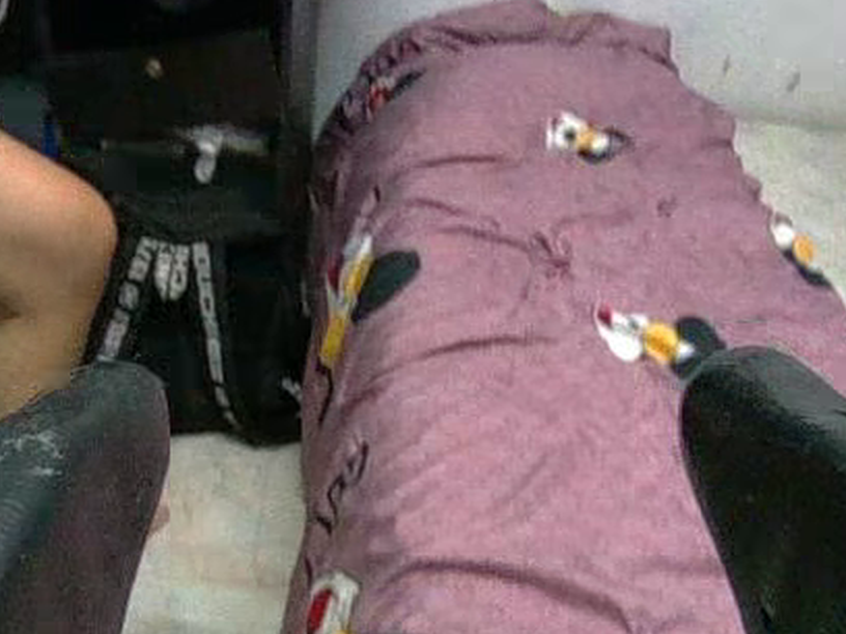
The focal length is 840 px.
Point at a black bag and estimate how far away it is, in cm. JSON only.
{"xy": [200, 305], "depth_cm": 106.3}
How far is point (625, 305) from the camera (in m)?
0.792
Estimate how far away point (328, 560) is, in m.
0.650
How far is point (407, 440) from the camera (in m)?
0.640
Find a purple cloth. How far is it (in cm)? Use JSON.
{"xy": [515, 523], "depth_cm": 56.0}
